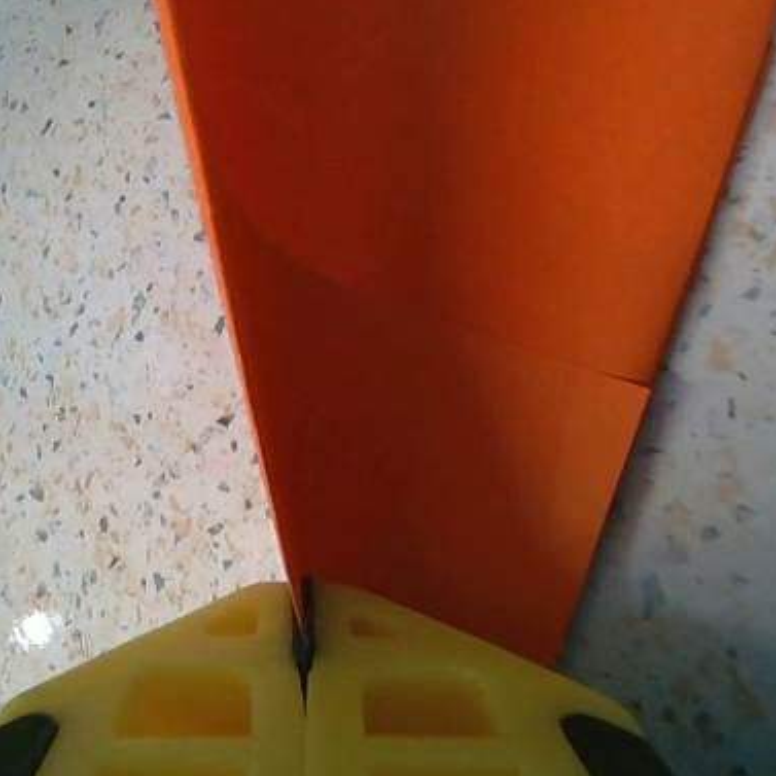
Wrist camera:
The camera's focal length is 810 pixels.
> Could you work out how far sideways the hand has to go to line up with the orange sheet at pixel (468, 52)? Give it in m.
0.020 to the right
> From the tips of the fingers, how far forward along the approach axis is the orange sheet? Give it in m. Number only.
0.039
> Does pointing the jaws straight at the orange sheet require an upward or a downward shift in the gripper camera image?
up
